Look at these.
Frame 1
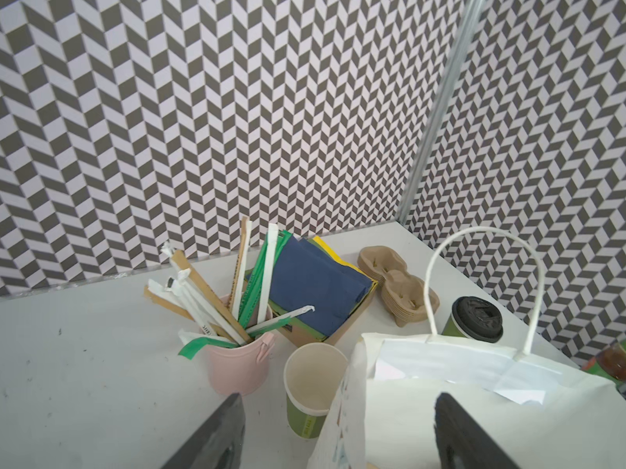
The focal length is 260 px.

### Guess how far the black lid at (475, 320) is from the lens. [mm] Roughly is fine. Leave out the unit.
424

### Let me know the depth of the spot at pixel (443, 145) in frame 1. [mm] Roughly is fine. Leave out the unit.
829

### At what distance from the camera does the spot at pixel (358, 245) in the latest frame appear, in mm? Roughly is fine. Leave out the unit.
757

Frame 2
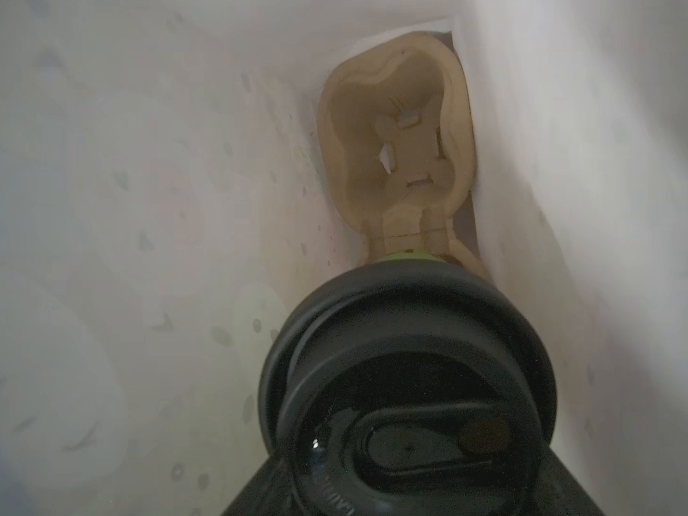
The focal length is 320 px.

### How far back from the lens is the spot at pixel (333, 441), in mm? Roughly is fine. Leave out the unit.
75

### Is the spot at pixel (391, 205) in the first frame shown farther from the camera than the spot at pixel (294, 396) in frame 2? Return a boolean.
True

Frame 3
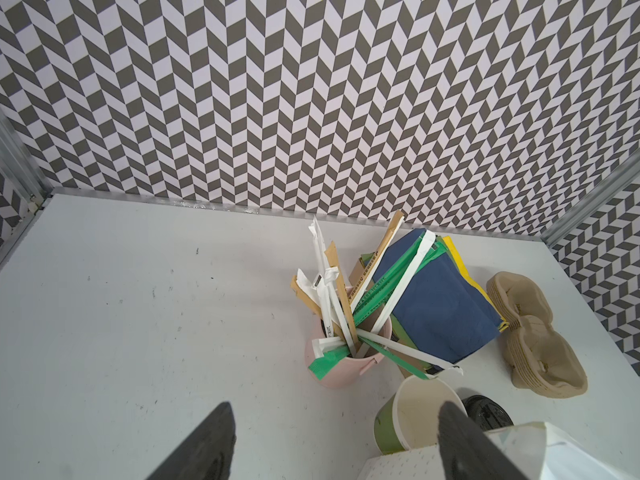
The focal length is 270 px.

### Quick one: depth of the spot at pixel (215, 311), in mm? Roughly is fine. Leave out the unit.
412

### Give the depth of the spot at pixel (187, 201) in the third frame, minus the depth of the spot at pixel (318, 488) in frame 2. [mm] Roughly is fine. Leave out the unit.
466

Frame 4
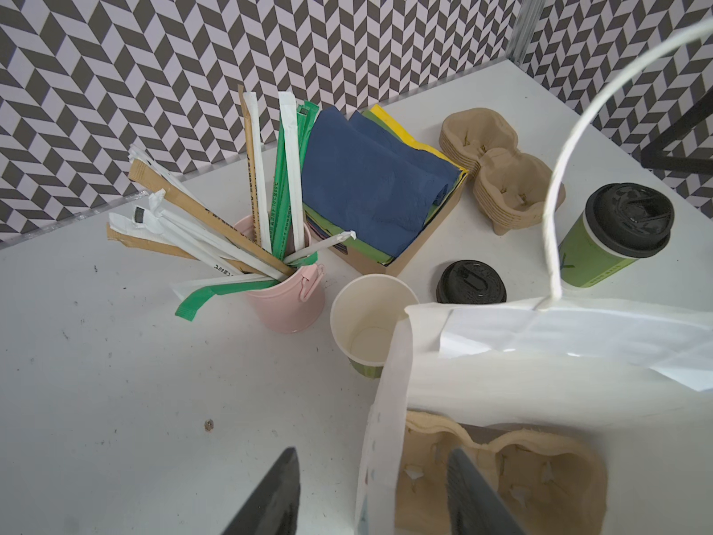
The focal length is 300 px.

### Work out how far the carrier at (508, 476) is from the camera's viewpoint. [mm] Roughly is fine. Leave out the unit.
278

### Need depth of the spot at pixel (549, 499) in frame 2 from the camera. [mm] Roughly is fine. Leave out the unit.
66

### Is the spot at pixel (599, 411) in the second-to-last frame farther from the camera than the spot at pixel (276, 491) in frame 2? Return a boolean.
True

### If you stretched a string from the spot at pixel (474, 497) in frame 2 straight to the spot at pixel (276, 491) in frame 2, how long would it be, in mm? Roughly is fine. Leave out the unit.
47

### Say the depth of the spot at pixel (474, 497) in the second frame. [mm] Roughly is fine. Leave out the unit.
73

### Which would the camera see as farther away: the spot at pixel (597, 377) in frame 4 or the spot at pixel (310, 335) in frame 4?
spot at pixel (310, 335) in frame 4

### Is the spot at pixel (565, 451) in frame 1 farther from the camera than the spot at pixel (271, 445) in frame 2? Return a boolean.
True

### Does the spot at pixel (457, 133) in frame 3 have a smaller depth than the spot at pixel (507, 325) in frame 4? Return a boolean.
False

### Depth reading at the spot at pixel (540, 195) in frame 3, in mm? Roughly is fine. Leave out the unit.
652

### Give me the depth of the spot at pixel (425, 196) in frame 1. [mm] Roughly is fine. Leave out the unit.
918

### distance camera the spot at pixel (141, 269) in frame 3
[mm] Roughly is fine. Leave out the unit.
431

